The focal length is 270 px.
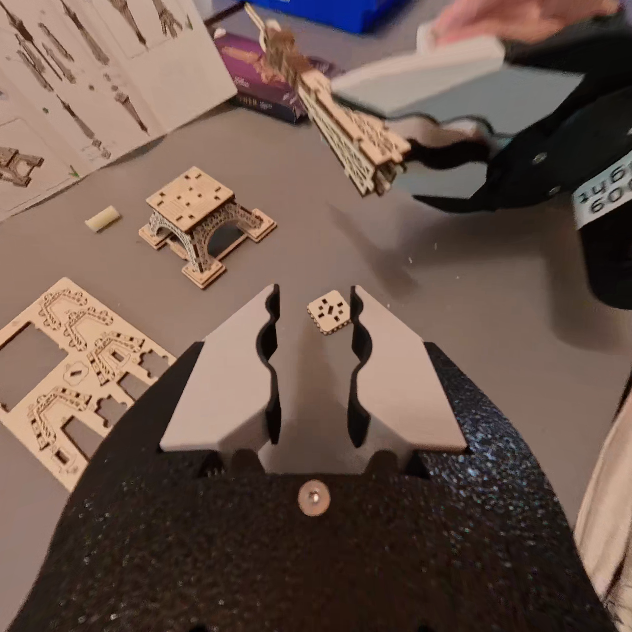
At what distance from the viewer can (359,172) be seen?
114 mm

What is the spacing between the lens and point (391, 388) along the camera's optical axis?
7.7 cm

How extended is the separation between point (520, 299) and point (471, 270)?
0.131ft

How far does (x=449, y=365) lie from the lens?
85mm

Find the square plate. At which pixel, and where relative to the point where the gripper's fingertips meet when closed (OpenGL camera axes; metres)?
[329,316], offset (0.009, -0.015, -0.037)

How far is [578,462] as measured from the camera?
0.514 feet

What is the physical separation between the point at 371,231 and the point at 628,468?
0.232m

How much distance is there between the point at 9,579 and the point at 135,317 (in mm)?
152

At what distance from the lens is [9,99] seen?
212 millimetres

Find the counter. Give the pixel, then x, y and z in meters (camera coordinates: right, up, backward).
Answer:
[479, 342], at (0.115, -0.019, -0.186)

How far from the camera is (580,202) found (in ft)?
0.529

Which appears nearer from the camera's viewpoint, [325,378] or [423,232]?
[325,378]

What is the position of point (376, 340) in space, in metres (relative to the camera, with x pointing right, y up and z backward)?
(0.022, -0.009, -0.095)

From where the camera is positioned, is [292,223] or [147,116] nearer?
[292,223]

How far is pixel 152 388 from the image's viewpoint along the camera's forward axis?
7.7 centimetres

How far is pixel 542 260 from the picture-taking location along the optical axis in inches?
8.34

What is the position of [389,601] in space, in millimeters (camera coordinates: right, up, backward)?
(11, -42, -39)

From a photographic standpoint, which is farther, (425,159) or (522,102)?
(425,159)

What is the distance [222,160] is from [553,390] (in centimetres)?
33.2
